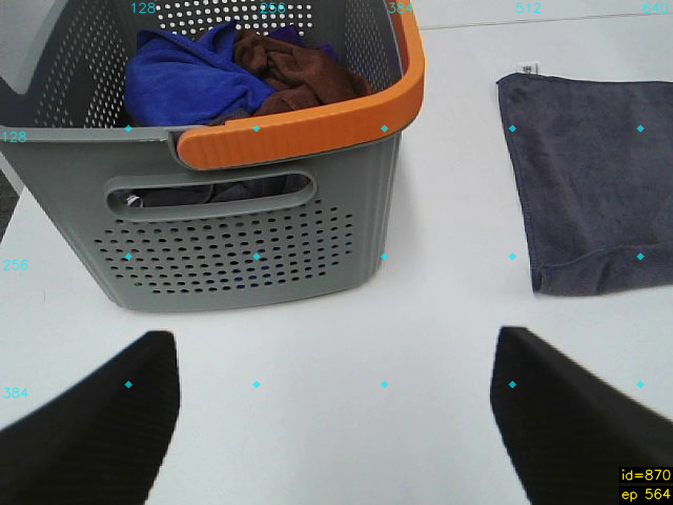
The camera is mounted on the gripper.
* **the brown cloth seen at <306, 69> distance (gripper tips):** 15.3 inches
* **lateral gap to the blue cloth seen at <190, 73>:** Left 4.8 inches
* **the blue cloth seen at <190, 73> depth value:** 18.4 inches
